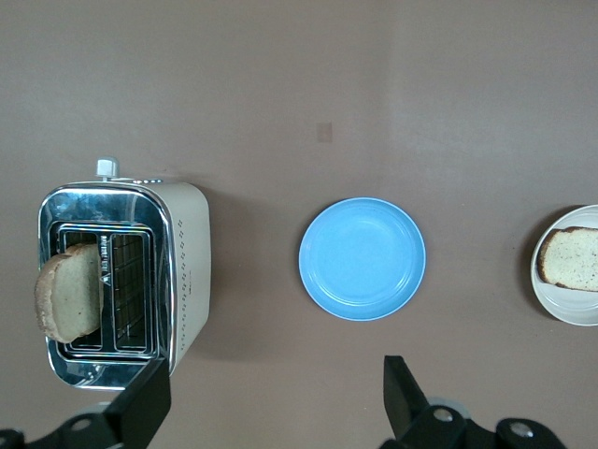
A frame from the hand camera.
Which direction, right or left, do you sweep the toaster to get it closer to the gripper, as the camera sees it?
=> Right
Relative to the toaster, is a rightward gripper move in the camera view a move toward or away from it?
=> Away from
